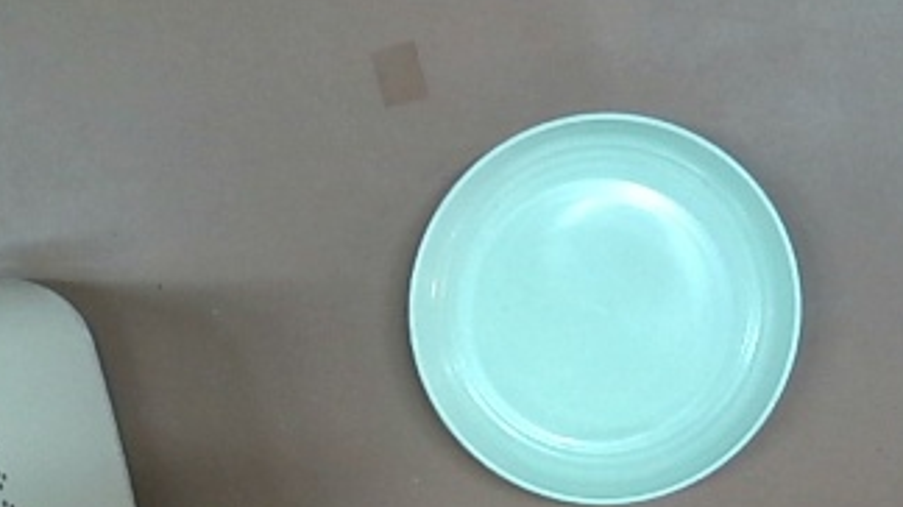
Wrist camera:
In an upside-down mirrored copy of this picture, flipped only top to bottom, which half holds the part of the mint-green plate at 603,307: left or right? right
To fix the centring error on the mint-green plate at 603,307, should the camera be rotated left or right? right
